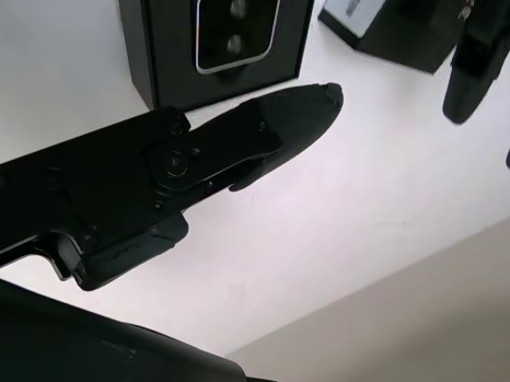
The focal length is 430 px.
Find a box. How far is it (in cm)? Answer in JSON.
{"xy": [200, 47], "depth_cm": 19.8}
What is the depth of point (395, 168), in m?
0.48
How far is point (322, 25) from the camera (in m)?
0.27
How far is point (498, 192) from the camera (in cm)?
73.6
